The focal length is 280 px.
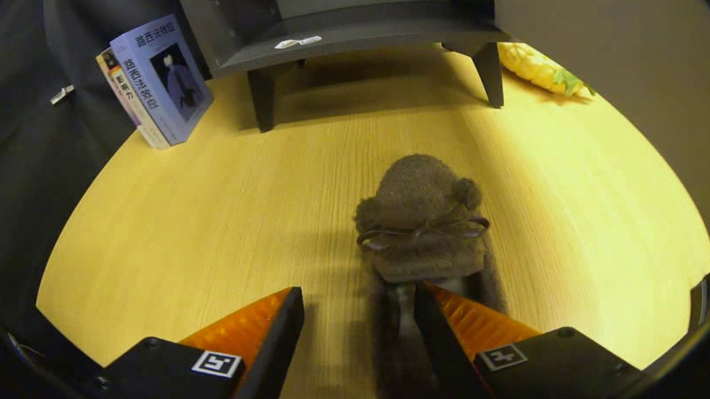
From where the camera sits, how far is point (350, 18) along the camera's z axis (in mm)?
345

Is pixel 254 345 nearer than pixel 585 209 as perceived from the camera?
Yes

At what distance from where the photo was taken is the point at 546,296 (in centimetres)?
16.8

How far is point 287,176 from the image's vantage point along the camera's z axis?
0.313m

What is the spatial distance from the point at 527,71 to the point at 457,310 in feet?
1.384

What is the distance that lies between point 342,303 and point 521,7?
33.4 centimetres

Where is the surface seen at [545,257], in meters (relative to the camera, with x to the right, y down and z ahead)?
(0.155, 0.058, 0.190)

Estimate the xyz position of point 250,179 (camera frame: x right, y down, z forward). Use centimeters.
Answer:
(-12.5, -2.6, 32.3)

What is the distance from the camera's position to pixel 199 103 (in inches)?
18.93

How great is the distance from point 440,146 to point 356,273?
7.09 inches

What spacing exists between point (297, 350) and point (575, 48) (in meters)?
0.326

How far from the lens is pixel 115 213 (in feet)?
1.142

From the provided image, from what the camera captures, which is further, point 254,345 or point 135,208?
point 135,208

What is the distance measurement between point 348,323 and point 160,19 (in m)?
0.586

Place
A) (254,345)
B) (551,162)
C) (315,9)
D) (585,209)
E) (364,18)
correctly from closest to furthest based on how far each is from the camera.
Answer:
(254,345) → (585,209) → (551,162) → (364,18) → (315,9)

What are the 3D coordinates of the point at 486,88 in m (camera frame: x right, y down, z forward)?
(0.178, -0.168, 0.325)

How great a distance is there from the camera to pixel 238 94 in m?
0.524

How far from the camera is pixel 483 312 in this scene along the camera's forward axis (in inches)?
4.38

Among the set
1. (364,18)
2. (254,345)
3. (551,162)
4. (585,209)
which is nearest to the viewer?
(254,345)

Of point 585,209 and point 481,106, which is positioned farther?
point 481,106

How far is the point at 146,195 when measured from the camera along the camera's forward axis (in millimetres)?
355

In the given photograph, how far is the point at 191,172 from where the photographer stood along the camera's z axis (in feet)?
1.192

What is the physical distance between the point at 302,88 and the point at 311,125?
14.8 centimetres
